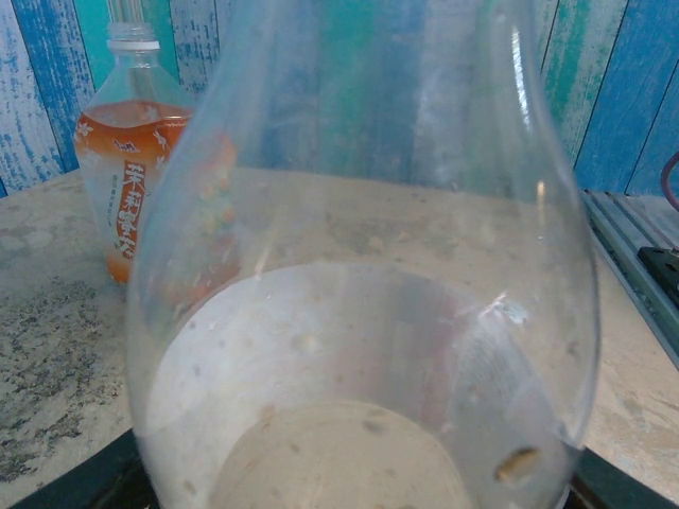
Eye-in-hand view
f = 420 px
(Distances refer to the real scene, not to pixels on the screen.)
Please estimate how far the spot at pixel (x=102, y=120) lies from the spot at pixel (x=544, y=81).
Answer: 55.4cm
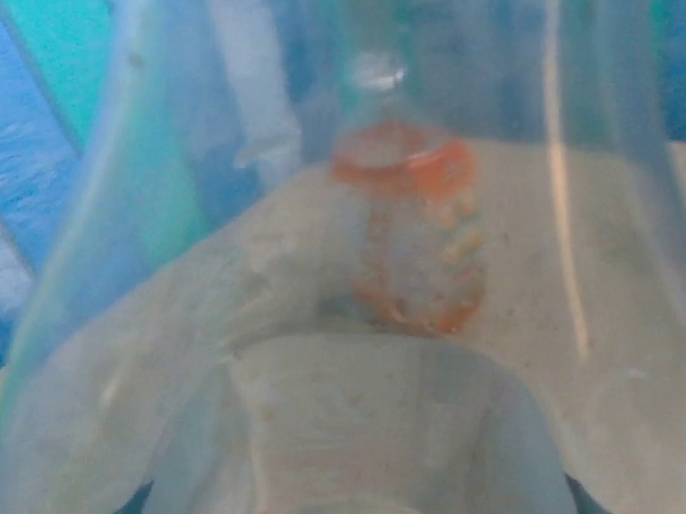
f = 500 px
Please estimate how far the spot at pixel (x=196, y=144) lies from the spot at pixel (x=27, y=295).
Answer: 34.2cm
